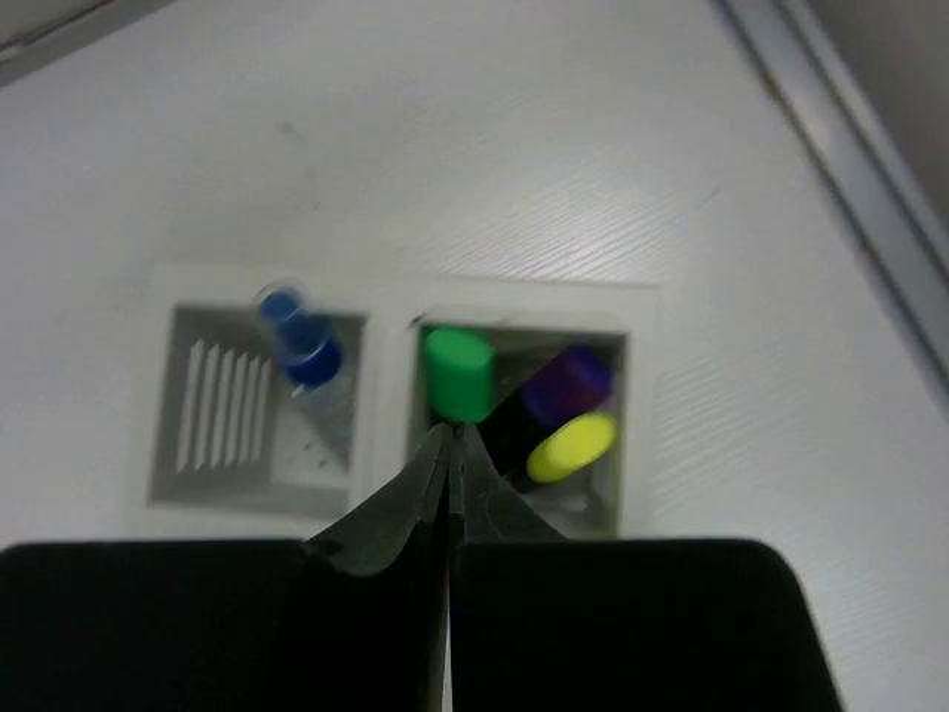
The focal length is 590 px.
Seen from the camera, the offset of the blue cap at x=307, y=355 from the green cap at x=460, y=356 is 5 cm to the left, 0 cm up and 0 cm forward.
For the yellow cap at x=587, y=436 to get to the blue cap at x=307, y=355, it must be dragged across the image to the left.
